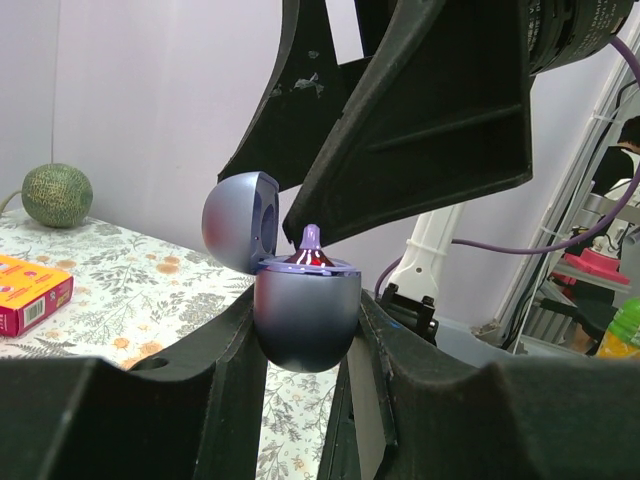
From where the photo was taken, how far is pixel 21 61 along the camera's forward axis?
729 millimetres

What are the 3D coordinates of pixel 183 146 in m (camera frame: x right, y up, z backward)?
(-0.267, 0.201, -0.811)

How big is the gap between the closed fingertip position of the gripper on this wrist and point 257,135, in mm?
79

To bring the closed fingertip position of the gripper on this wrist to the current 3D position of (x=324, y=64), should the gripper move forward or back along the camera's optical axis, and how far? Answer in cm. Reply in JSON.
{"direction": "forward", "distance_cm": 4.0}

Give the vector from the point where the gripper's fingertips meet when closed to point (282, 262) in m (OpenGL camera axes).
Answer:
(-0.006, 0.013, 0.055)

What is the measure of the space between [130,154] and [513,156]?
2.820 feet

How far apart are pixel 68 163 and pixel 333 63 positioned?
879 millimetres

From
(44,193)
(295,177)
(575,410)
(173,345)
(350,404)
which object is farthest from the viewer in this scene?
(44,193)

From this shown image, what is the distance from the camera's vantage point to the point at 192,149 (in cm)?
81.0

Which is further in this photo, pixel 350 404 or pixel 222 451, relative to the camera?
pixel 350 404

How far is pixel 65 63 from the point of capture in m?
0.803

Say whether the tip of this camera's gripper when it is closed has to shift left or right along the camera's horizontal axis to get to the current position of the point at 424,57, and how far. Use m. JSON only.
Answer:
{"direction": "right", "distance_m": 0.034}

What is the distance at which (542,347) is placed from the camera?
31.68 inches

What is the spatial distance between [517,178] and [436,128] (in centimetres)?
3.2

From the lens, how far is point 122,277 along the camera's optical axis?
651mm

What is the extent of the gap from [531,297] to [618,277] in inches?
31.55

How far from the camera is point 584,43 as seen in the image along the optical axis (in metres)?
0.185

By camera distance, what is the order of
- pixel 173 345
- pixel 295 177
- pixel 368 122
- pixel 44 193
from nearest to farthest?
pixel 173 345
pixel 368 122
pixel 295 177
pixel 44 193

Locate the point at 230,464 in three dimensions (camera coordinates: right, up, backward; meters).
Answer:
(-0.017, -0.047, -0.082)

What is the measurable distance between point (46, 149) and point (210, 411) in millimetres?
993

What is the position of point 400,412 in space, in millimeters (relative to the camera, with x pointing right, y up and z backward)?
(14, -27, -63)

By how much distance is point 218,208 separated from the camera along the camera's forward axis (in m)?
0.094

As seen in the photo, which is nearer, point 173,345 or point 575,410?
point 575,410

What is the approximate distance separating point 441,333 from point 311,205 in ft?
2.365

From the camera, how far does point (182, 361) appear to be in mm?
76

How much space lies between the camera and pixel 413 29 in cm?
10.5

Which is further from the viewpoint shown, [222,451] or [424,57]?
[424,57]
